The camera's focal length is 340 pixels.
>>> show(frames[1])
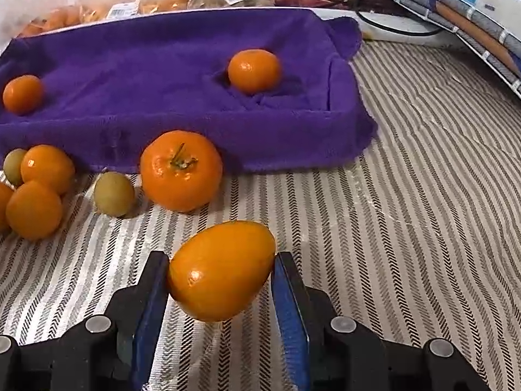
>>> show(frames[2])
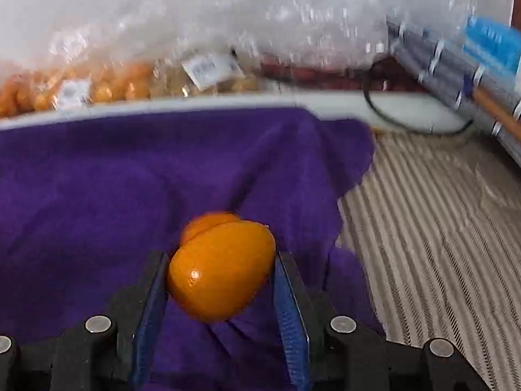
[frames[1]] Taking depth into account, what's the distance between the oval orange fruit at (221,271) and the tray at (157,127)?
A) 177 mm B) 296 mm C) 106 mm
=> C
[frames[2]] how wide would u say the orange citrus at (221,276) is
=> 28 mm
